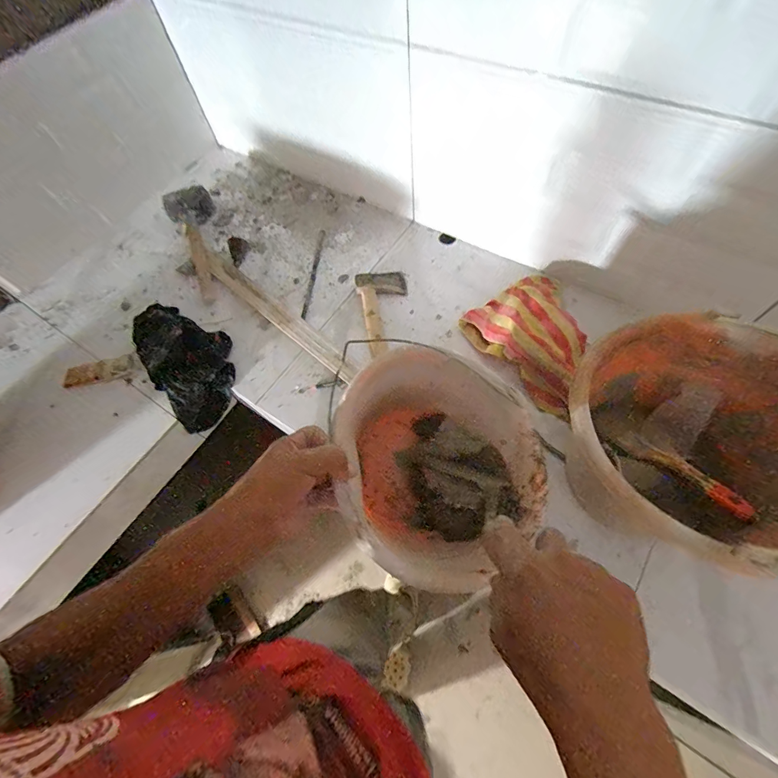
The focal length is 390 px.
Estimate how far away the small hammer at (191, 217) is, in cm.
79.9
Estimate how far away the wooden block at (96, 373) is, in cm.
69.8
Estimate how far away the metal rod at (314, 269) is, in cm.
77.3
